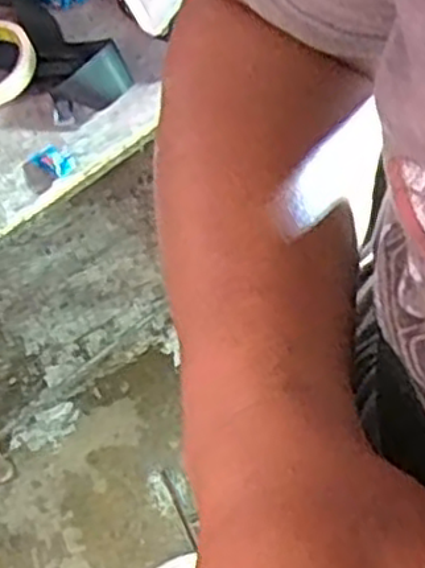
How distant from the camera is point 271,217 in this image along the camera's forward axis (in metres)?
0.310

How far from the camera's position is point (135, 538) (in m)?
1.373

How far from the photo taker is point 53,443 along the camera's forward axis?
1.428 metres

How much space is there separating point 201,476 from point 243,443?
1.8 cm

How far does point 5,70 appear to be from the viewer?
85.3 cm

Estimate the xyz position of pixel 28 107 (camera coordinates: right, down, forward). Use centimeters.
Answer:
(-18.8, -18.0, 85.0)

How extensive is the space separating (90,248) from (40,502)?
18.98 inches

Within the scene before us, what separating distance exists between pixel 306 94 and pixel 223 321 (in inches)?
4.55

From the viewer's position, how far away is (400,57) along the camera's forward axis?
0.897 ft

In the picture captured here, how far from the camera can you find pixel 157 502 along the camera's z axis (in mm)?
1394

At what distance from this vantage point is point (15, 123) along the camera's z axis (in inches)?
33.35

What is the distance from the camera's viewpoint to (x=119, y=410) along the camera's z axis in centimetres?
147.0

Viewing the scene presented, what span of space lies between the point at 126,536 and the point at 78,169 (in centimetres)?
74.7

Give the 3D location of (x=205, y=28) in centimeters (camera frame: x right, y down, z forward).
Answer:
(-0.4, -11.1, 37.0)

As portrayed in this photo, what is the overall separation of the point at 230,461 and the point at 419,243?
3.30 inches

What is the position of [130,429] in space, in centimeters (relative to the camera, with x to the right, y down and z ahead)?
(-14.3, 25.0, 145.6)

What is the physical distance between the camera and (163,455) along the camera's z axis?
143.7 centimetres
